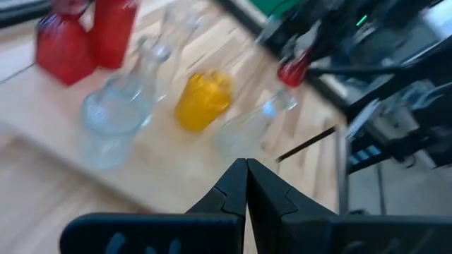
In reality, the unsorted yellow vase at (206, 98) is 2.6 inches wide.
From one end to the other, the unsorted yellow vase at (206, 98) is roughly 4.2 inches.
